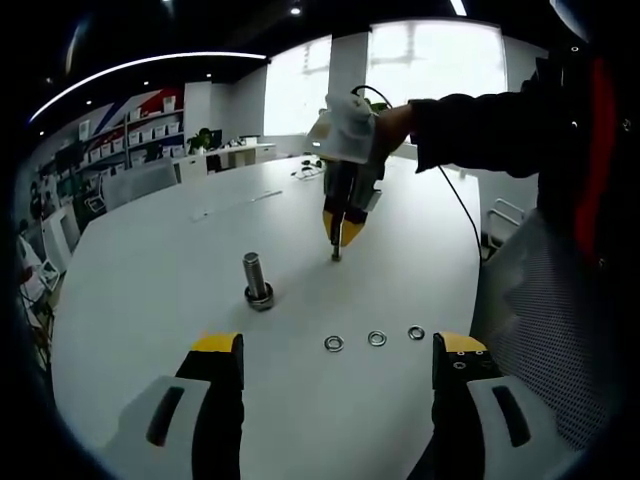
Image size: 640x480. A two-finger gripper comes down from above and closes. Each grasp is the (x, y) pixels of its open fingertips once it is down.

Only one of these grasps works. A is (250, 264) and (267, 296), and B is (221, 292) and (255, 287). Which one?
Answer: A

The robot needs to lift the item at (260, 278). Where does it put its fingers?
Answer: [[238, 284], [272, 277]]

